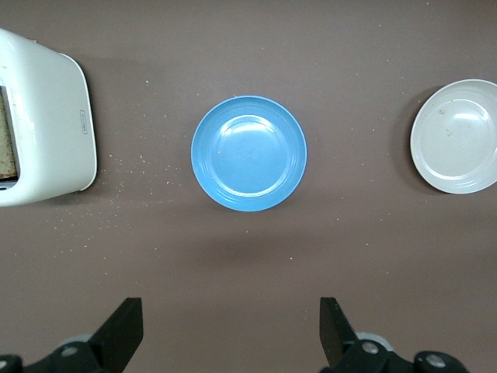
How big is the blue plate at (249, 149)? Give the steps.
Real size ≈ 19.8 cm
Opposite edges: (248, 95), (248, 210)
Apparent size = 210 - 95 = 115 px
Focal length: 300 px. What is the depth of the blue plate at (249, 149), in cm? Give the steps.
Distance from the camera = focal length · real size / apparent size = 300 · 19.8 / 115 = 51.7 cm
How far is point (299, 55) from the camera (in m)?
0.518
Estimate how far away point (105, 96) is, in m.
0.519
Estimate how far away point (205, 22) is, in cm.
50.4
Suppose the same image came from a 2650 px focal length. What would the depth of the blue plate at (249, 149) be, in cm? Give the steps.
Distance from the camera = focal length · real size / apparent size = 2650 · 19.8 / 115 = 456.3 cm
